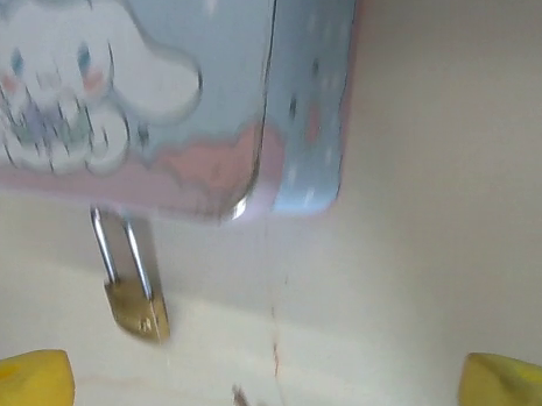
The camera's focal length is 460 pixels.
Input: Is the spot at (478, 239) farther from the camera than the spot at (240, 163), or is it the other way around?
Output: spot at (478, 239)
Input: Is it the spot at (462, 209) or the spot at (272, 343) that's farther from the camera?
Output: spot at (272, 343)
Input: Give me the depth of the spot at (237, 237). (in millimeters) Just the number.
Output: 204
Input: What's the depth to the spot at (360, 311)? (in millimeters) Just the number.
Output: 178
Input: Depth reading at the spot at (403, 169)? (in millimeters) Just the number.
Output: 172
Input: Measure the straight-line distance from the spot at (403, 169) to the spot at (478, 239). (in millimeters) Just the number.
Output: 36
